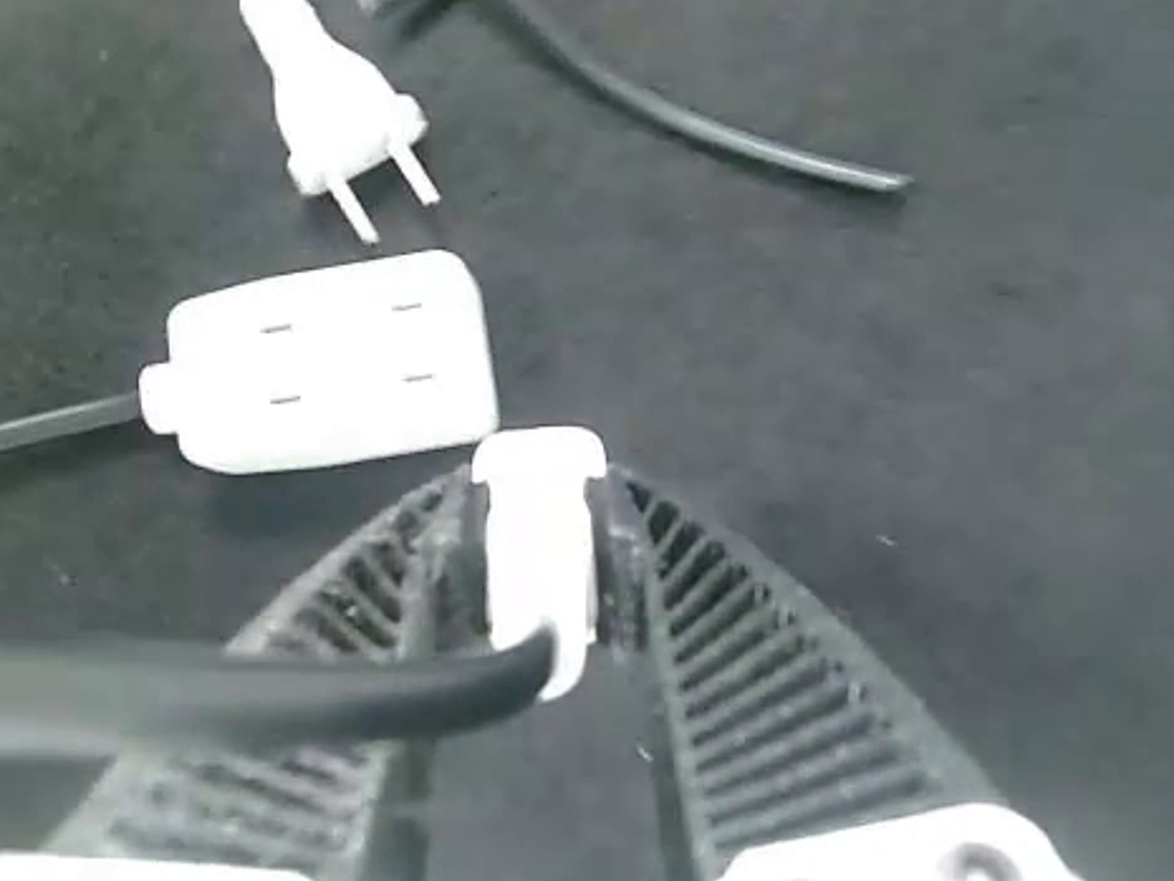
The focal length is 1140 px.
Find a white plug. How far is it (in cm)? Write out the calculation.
Position in the image: (349, 122)
Edge pixels: (289, 144), (369, 64)
Apparent size = sqrt((369 - 289)**2 + (144 - 64)**2) = 113 px
Real size ~ 2.1 cm
Depth = focal length * real size / apparent size = 1140 * 2.1 / 113 = 21.2 cm
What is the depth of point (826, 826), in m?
0.084
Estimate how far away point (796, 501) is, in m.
0.203
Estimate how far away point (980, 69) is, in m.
0.222
